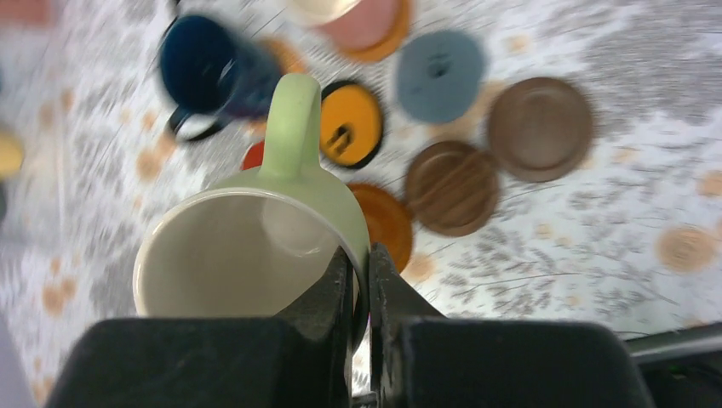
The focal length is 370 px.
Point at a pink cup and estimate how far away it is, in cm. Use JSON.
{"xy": [357, 21], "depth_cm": 27.4}
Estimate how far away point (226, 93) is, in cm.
39.1
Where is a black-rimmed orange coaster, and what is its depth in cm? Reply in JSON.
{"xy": [352, 112], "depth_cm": 36.8}
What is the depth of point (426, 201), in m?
0.352
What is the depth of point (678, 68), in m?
0.287
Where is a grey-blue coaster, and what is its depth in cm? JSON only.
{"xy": [442, 65], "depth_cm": 33.9}
